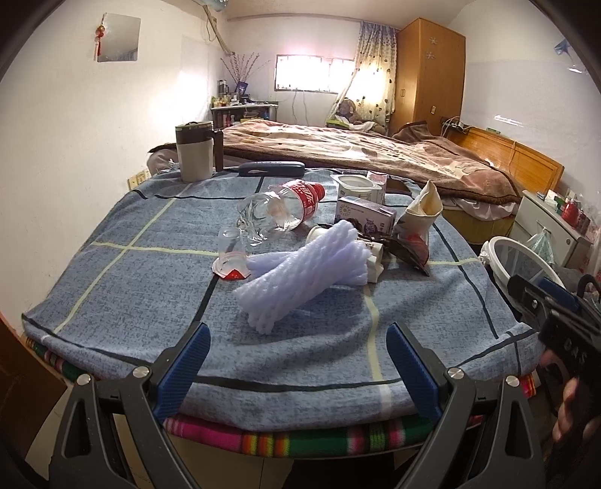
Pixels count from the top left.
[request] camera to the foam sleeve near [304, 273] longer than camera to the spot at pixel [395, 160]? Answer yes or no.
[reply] No
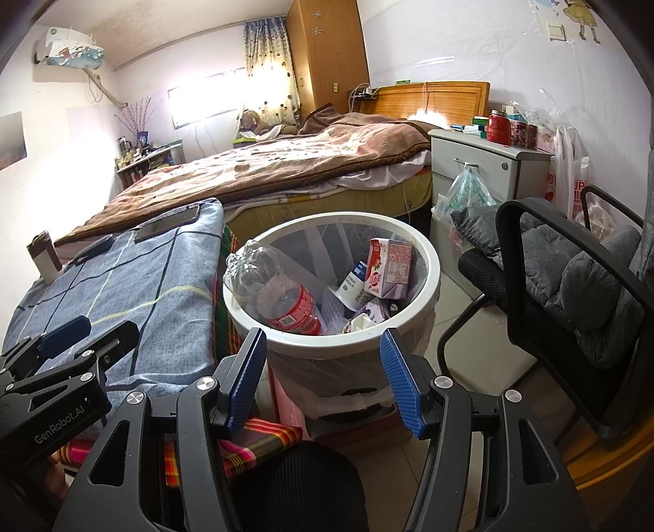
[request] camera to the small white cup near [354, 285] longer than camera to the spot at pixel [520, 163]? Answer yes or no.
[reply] No
